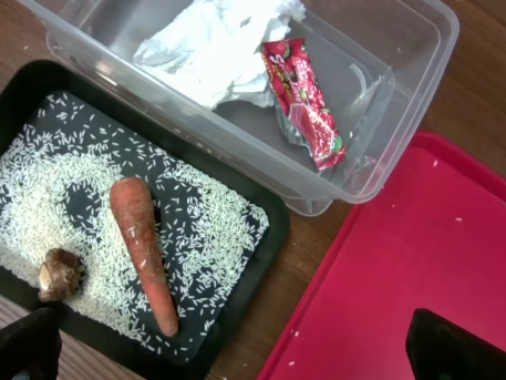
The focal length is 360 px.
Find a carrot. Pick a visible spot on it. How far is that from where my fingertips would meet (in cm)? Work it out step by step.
Where the fingertips would meet: pixel (232, 327), depth ≈ 9.5 cm
Carrot: pixel (131, 199), depth ≈ 30.5 cm
Forward = object depth - fingertip depth = 30.5 - 9.5 = 21.0 cm
Right of the fingertips ≈ -8.8 cm
Down from the fingertips ≈ -3.4 cm
Total distance = √(forward² + right² + down²) = √(21.0² + (-8.8)² + (-3.4)²) = 23.0 cm
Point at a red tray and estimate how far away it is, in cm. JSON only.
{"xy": [453, 247], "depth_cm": 37.4}
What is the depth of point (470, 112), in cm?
39.8
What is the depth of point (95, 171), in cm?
33.8
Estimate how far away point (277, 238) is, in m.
0.342
